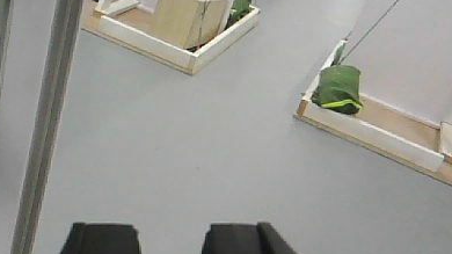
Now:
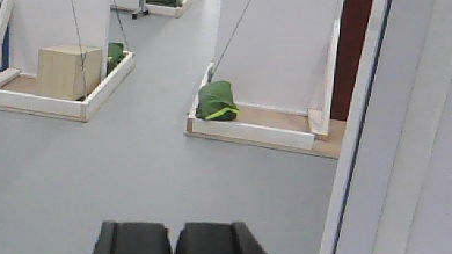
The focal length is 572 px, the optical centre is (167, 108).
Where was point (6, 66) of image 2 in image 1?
out of view
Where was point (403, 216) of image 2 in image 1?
out of view
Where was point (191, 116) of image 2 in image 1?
[306, 98]
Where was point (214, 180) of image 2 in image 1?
[315, 180]
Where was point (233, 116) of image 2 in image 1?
[354, 111]
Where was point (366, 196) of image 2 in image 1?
out of view
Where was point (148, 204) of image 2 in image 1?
[236, 189]
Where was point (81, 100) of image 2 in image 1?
[192, 50]
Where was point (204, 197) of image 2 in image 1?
[299, 198]
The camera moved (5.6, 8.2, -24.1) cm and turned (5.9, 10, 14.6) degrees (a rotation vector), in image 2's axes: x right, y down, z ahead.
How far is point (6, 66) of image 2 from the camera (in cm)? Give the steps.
Match in image 1: out of view, so can't triangulate
Estimated depth ≈ 338.9 cm
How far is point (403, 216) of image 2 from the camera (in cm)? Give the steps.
Match in image 1: out of view, so can't triangulate
Estimated depth ≈ 52.1 cm
